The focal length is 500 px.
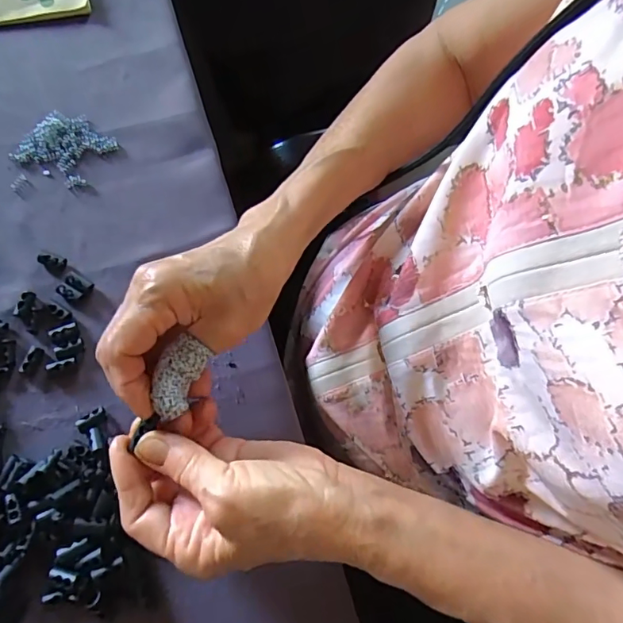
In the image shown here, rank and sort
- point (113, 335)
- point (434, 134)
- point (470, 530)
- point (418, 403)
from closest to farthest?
point (113, 335) < point (470, 530) < point (418, 403) < point (434, 134)

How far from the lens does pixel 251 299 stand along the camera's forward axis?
258 millimetres

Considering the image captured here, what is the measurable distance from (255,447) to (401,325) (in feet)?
0.348

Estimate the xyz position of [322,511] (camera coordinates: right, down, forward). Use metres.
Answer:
(0.003, 0.089, 0.238)

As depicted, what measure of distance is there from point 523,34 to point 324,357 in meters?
0.232

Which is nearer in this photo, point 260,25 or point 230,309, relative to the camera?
point 230,309

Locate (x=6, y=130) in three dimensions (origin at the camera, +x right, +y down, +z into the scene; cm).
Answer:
(-23.6, -14.0, 35.1)

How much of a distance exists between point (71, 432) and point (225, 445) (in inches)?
4.03

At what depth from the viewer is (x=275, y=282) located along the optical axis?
0.890 ft

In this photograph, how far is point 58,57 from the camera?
1.224 ft

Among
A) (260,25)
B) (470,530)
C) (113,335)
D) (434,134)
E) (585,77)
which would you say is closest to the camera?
(585,77)

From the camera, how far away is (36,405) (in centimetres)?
30.5

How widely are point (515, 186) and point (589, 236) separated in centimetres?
3.6

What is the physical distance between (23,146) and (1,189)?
1.46 inches

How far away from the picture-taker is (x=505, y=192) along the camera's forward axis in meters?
0.226

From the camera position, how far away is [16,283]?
12.64 inches

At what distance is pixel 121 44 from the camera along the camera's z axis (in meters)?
0.391

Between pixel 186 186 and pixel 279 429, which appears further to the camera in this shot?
pixel 186 186

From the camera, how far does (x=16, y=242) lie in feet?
1.080

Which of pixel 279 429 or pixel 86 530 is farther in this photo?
pixel 279 429

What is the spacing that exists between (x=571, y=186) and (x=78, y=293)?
0.933 feet

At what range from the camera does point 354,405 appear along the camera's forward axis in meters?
0.348

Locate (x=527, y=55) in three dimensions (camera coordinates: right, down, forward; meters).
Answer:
(0.093, -0.113, 0.225)
